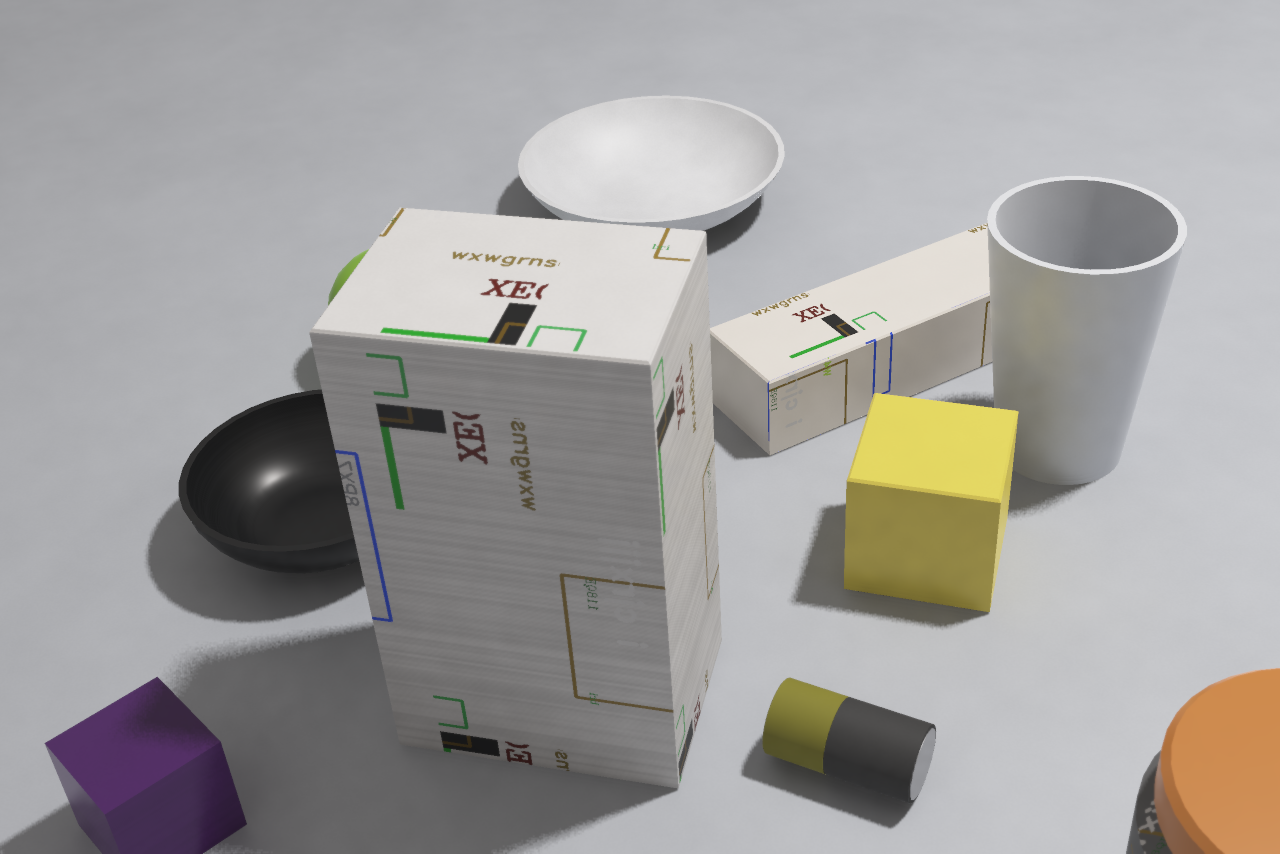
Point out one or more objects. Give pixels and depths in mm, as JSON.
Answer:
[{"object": "bowl", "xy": [652, 162], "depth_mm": 854}, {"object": "cube", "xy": [929, 501], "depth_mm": 555}]

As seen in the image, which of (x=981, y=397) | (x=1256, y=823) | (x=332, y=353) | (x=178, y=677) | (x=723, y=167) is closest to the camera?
(x=1256, y=823)

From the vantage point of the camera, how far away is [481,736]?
1.740 ft

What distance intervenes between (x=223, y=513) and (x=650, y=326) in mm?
264

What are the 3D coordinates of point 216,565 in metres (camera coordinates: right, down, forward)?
(-0.164, 0.054, 0.624)

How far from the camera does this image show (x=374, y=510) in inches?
18.83

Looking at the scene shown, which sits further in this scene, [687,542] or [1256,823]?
[687,542]

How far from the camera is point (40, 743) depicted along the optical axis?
0.555 meters

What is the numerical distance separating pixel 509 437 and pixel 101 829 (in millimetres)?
183

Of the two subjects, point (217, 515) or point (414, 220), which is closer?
point (414, 220)

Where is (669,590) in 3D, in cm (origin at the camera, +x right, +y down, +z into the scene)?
(0.9, 4.8, 47.4)

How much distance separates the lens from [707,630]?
0.544 metres

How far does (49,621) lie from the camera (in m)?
0.604

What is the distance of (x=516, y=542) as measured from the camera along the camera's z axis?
47.2 cm

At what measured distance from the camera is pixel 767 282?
763 mm

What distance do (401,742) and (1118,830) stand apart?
234 millimetres

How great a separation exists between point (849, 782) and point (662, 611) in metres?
0.093

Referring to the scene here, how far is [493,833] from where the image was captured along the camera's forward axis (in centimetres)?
51.3
